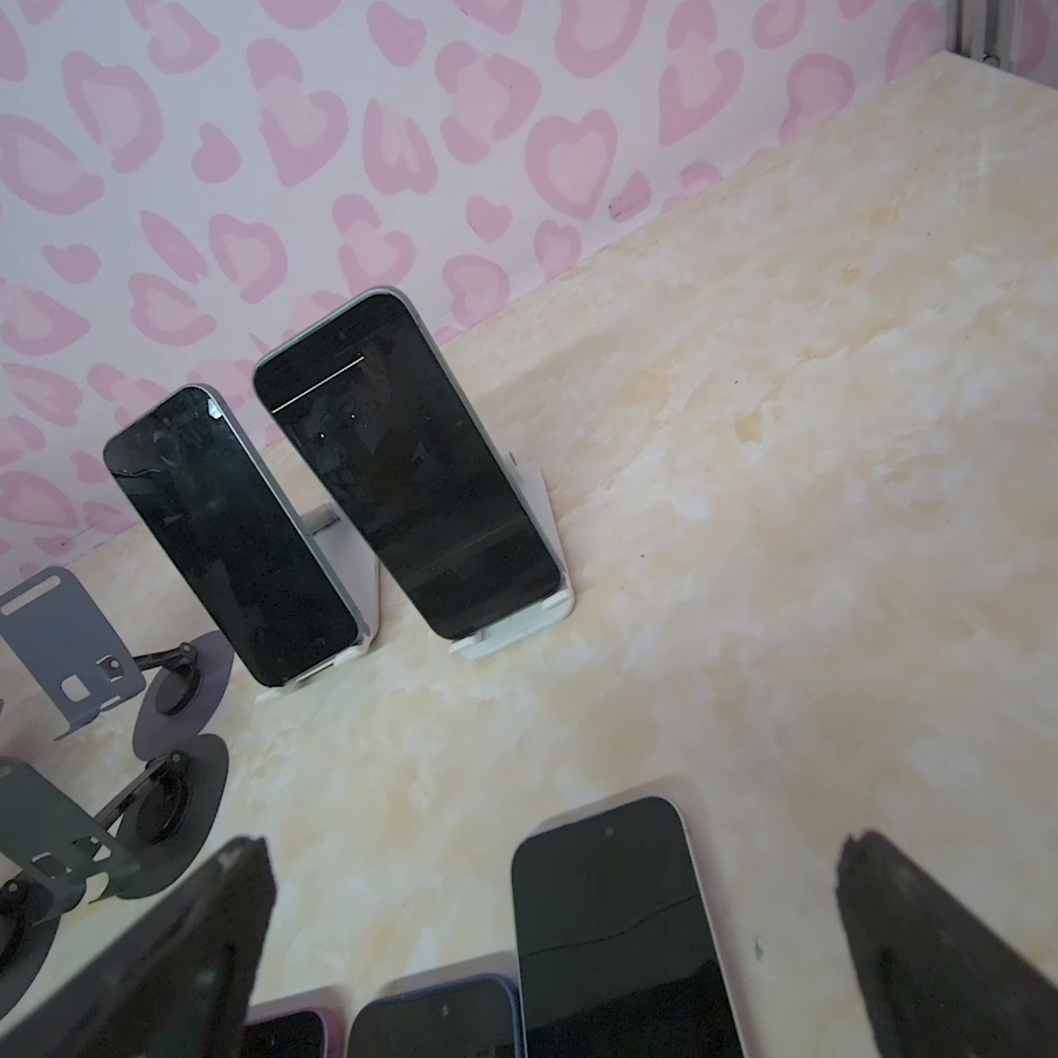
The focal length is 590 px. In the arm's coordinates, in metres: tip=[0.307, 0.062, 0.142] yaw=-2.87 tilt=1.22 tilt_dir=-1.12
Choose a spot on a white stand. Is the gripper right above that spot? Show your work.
White stand: pixel (546, 611)
Where the gripper would land: (744, 975)
Gap right in the image ≈ -0.064 m
Gap up in the image ≈ 0.137 m
Image right, in the arm's axes = (cos(yaw), sin(yaw)) = (cos(-2.87), sin(-2.87)) = (-0.963, -0.268)
Image up, in the arm's axes = (-sin(yaw), cos(yaw)) = (0.268, -0.963)
Move = gap right · image right + gap up · image up = -0.064 · (-0.963, -0.268) + 0.137 · (0.268, -0.963) = (0.098, -0.115) m
Goal = tip + move = (0.307, 0.062) + (0.098, -0.115) = (0.405, -0.053) m
Distance to move = √(0.098² + (-0.115)²) = 0.151 m
Lined up (within 0.02 m)? 0.151 ≥ 0.02, so no
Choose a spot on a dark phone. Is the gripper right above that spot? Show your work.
Dark phone: pixel (622, 982)
Where the gripper would land: (744, 975)
Gap right in the image ≈ -0.037 m
Gap up in the image ≈ -0.001 m
Image right, in the arm's axes = (cos(yaw), sin(yaw)) = (cos(-2.87), sin(-2.87)) = (-0.963, -0.268)
Image up, in the arm's axes = (-sin(yaw), cos(yaw)) = (0.268, -0.963)
Move = gap right · image right + gap up · image up = -0.037 · (-0.963, -0.268) + (-0.001) · (0.268, -0.963) = (0.035, 0.011) m
Goal = tip + move = (0.307, 0.062) + (0.035, 0.011) = (0.342, 0.073) m
Distance to move = √(0.035² + 0.011²) = 0.037 m
Lined up (within 0.02 m)? 0.037 ≥ 0.02, so no
